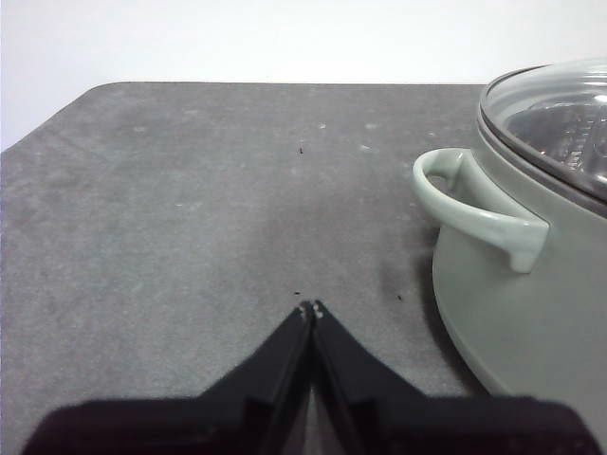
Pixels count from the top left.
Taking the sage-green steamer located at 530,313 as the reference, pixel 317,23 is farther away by 50.8 cm.
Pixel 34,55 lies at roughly 70.3 cm from the camera.
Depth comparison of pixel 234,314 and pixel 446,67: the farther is pixel 446,67.
